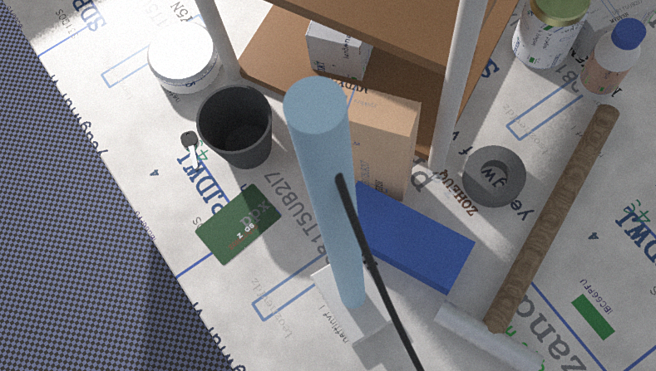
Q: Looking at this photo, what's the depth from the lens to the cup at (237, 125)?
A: 75.8 cm.
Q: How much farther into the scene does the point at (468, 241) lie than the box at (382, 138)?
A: 9.3 cm.
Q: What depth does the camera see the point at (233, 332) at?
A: 68.4 cm.
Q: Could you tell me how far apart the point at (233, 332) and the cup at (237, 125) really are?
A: 23.9 cm.
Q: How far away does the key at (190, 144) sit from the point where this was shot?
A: 75.9 cm.
